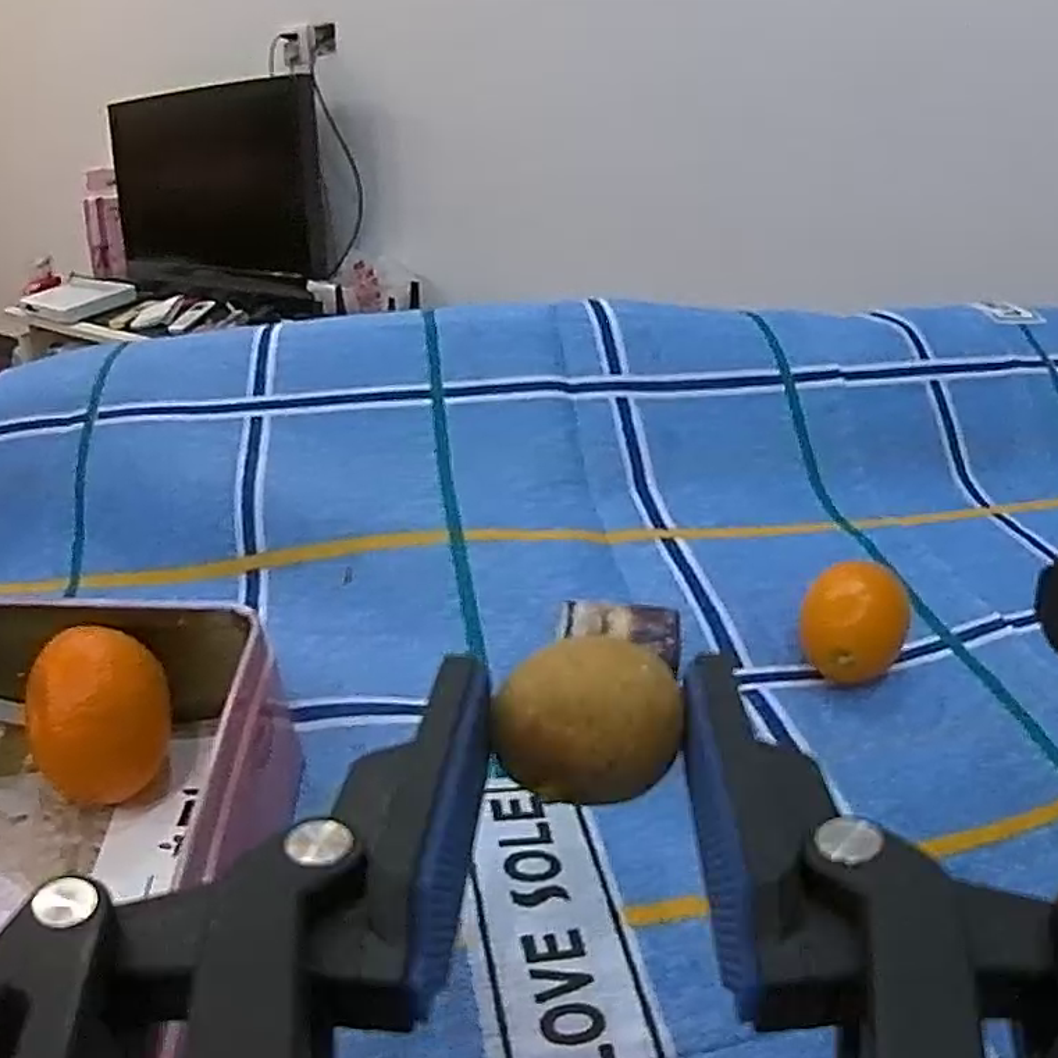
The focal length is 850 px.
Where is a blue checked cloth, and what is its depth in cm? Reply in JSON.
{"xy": [620, 453], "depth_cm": 34.9}
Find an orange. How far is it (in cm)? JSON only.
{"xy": [95, 698], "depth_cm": 17.9}
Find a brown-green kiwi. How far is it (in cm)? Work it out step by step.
Location: (590, 718)
Edge pixels: (587, 637), (587, 802)
Apparent span = 802 - 637 = 165 px
Real span ≈ 2.3 cm
Distance = focal length * real span / apparent span = 850 * 2.3 / 165 = 11.8 cm
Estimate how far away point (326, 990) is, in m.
0.07
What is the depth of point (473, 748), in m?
0.10
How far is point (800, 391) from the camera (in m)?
0.37
